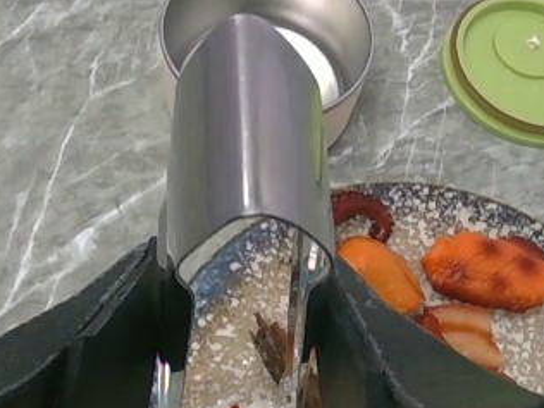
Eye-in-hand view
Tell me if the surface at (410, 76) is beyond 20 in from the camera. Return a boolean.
false
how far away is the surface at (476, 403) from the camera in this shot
2.7 in
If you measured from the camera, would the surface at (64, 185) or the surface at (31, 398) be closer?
the surface at (31, 398)
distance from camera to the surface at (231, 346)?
13.3 in
